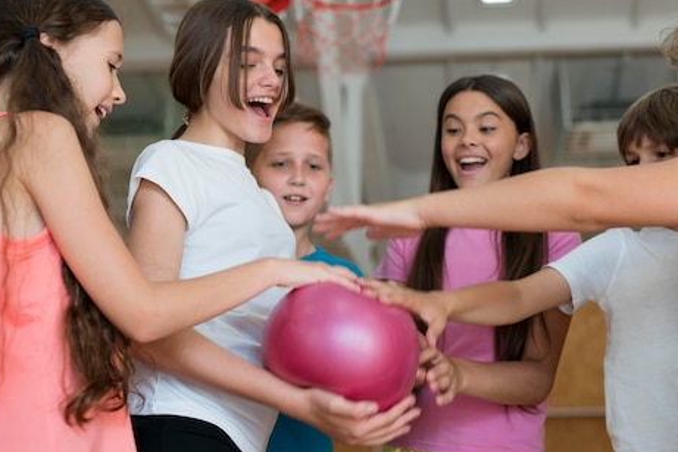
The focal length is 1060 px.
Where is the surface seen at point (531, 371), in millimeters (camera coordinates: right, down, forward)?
(432, 327, 2363)

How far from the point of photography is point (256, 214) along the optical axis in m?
1.92

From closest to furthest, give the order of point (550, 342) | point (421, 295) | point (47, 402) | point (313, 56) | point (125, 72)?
point (47, 402) → point (421, 295) → point (550, 342) → point (313, 56) → point (125, 72)

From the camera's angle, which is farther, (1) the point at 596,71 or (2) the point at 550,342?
(1) the point at 596,71

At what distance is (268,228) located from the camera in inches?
76.3

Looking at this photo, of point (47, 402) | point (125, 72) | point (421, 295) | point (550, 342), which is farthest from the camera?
point (125, 72)

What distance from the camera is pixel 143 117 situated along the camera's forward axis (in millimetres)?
7943

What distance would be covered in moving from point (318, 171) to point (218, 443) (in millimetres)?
1172

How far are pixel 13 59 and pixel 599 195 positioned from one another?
0.96m

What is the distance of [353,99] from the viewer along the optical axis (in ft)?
21.2

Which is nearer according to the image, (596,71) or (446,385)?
(446,385)

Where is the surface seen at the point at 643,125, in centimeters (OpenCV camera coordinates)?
(67, -22, 231)

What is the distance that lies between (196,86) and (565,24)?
5.57 metres

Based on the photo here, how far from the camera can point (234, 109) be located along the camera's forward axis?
200 centimetres

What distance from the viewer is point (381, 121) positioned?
8.48m

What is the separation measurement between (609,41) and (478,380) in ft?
17.4

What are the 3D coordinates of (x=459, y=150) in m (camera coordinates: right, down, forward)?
(0.30, -0.19, 2.66)

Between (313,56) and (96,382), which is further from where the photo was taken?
(313,56)

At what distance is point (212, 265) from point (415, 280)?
798 mm

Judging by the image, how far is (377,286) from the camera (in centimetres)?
182

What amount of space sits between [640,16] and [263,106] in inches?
218

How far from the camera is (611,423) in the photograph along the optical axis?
2157 millimetres

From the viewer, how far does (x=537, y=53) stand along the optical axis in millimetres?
7206
